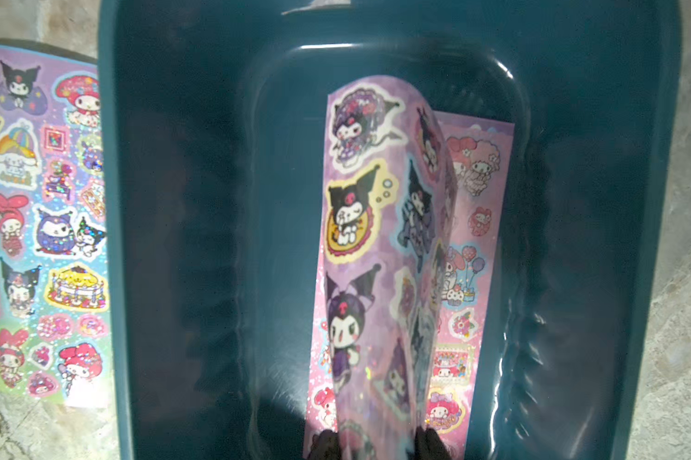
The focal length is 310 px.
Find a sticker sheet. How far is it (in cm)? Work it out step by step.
Location: (32, 232)
Edge pixels: (30, 396), (40, 53)
Size in the image = sqrt((40 - 30)^2 + (396 - 53)^2) = 343 px
Real size: about 17.1 cm
Distance from the camera = focal length * real size / size in the image = 310 * 17.1 / 343 = 15.5 cm
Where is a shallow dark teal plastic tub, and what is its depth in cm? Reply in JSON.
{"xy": [220, 70], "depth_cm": 13.4}
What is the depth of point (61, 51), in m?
0.151
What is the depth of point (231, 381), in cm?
16.1
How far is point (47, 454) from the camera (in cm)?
18.5
